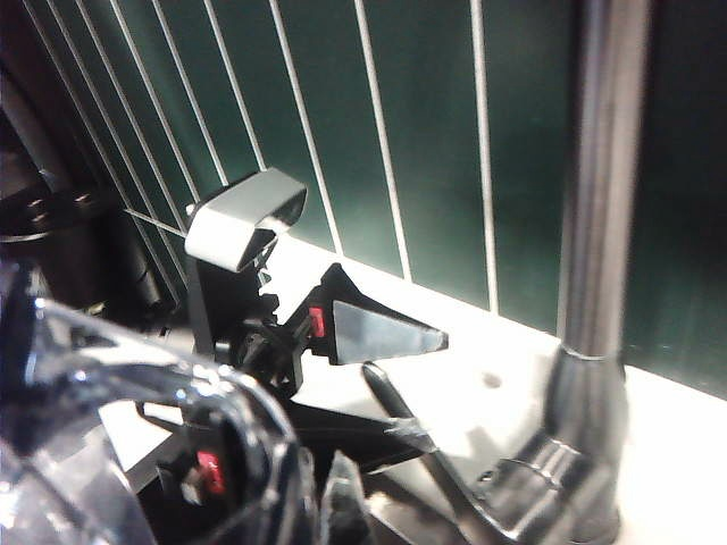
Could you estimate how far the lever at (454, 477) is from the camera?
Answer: 22.3 cm.
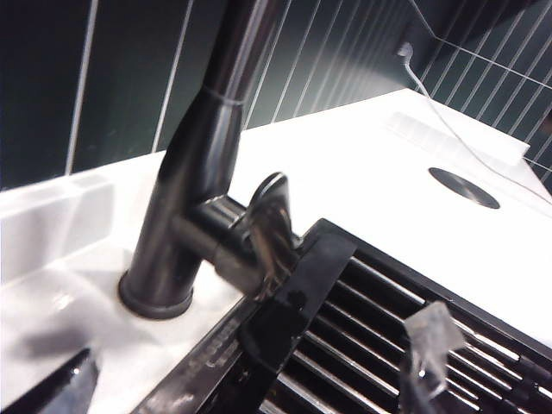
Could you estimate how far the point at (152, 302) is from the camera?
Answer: 24.1 cm.
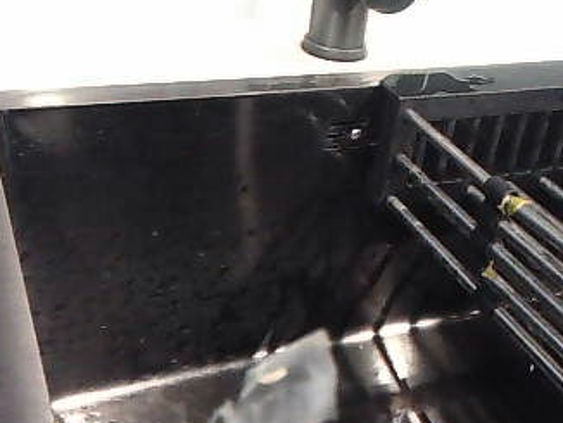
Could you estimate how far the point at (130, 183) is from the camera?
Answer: 45.9 cm.
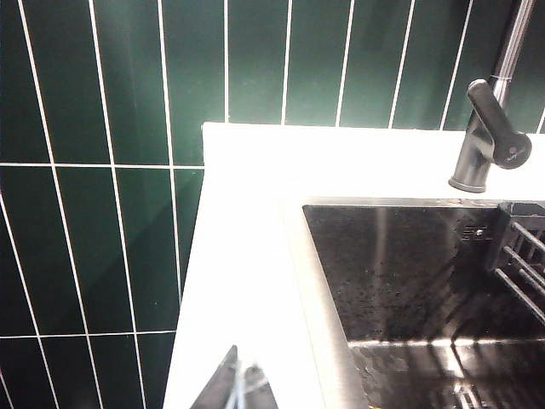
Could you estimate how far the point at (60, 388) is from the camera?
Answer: 69.4 cm.
